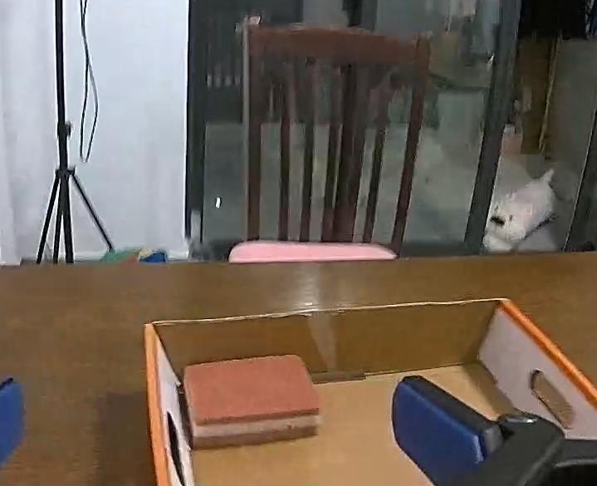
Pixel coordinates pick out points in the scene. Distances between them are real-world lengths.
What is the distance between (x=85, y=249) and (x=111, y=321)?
4.734 ft

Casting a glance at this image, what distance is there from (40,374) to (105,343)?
74 mm

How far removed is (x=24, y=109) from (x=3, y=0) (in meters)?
0.355

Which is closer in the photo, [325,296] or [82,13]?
[325,296]

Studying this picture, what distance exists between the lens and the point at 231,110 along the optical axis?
2088 millimetres

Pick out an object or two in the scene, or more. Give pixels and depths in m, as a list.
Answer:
- reddish-brown sponge (249, 400): 0.456 m
- brown table (63, 317): 0.581 m

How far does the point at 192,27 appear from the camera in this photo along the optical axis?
1.853 m

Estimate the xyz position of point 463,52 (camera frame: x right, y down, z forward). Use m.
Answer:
(0.632, -0.700, 2.188)

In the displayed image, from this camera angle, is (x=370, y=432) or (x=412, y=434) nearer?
(x=412, y=434)

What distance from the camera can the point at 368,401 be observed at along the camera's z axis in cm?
51.3

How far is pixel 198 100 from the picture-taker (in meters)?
2.006

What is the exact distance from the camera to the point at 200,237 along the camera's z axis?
2.204m

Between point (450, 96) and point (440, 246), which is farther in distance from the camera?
point (440, 246)

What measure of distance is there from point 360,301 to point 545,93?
121.59 inches

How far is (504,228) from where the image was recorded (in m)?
2.564

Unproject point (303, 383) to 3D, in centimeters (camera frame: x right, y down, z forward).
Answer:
(0.5, 11.0, 48.1)

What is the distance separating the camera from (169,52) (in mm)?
1824

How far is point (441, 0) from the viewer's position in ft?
6.836
